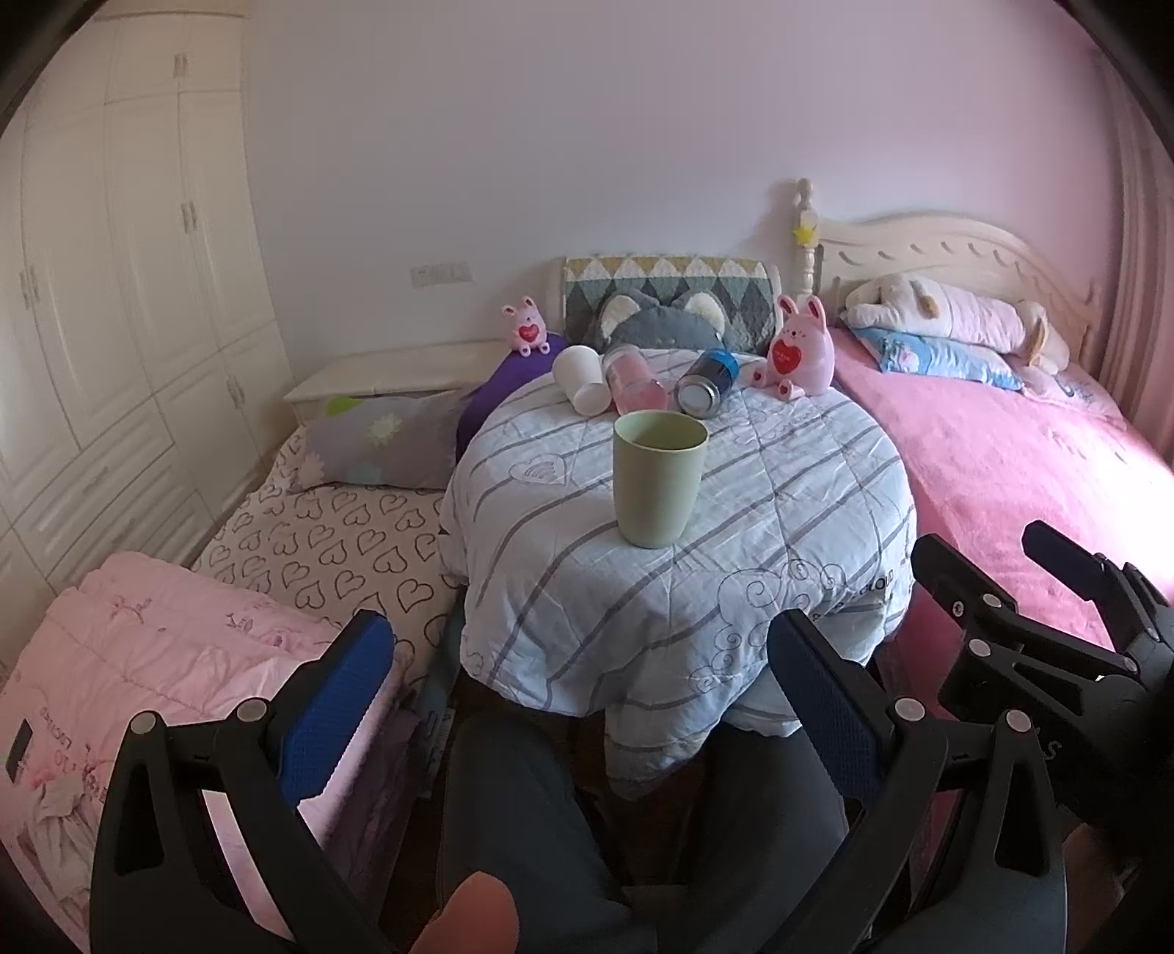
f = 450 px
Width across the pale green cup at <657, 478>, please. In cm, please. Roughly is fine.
That'd be about 7 cm.
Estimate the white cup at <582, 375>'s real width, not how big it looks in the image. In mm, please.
Around 62 mm, I'd say.
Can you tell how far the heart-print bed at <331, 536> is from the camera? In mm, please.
Close to 1080 mm.
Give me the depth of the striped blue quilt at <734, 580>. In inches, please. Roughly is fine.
The camera is 14 in from the striped blue quilt at <734, 580>.
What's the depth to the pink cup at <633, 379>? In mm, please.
Roughly 549 mm from the viewpoint.
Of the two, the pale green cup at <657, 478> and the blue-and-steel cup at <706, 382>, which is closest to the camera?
The nearer one is the pale green cup.
